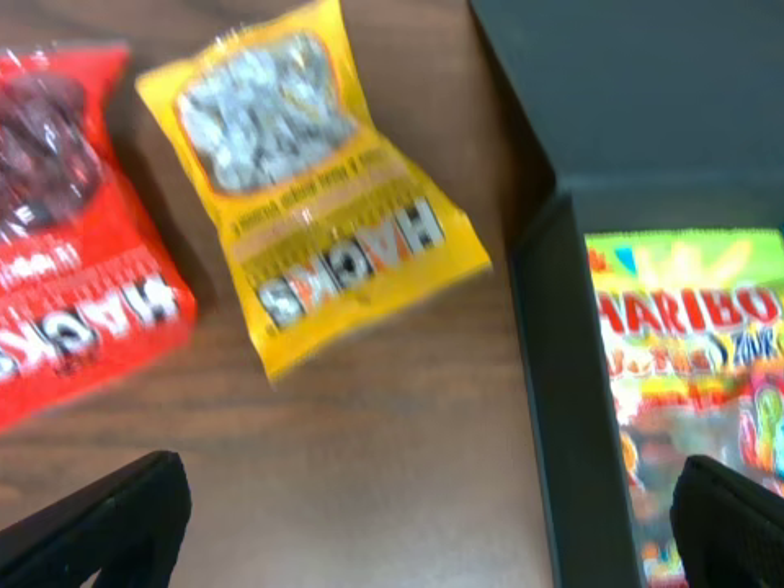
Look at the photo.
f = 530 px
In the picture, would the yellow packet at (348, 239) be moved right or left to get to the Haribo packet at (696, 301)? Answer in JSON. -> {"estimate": "right"}
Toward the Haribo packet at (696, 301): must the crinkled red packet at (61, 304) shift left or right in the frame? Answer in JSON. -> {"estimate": "right"}
